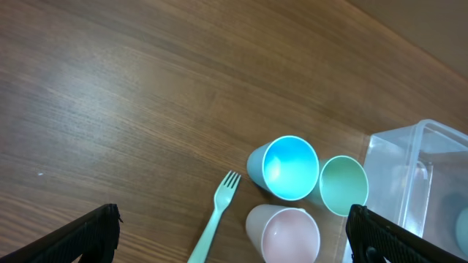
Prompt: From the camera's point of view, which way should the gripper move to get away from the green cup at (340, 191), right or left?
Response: Left

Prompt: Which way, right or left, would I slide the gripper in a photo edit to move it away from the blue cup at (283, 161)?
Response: Left

